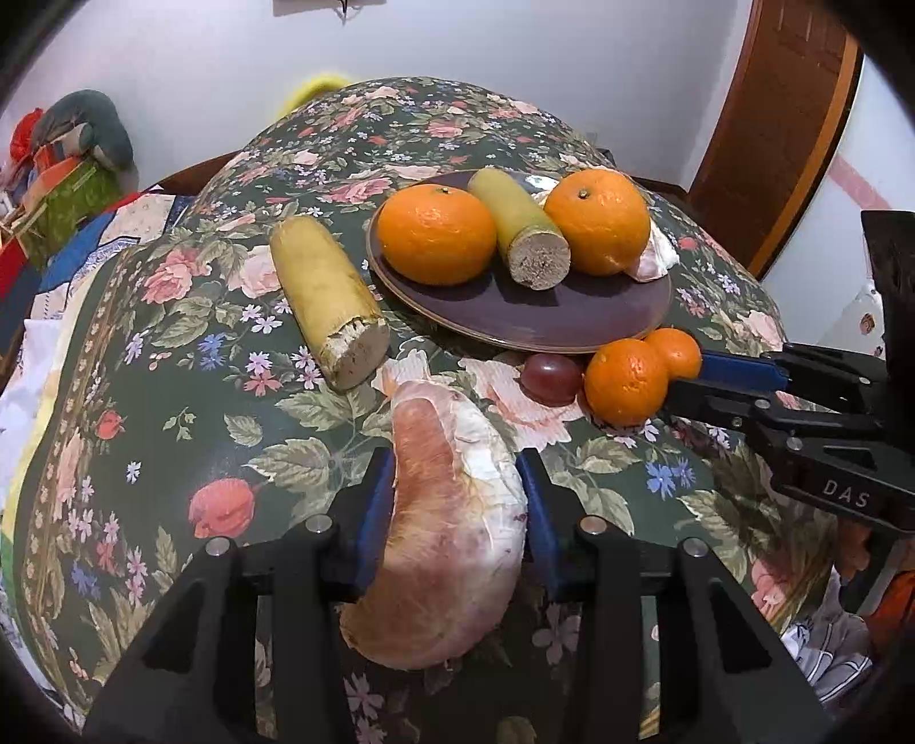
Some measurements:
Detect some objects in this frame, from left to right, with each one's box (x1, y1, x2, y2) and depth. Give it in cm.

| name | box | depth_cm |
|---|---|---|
| yellow-green sugarcane piece | [270, 216, 389, 391] | 13.1 |
| purple plate | [367, 171, 671, 354] | 18.6 |
| yellow-green sugarcane piece | [468, 167, 571, 290] | 16.5 |
| red grape | [519, 353, 582, 407] | 14.0 |

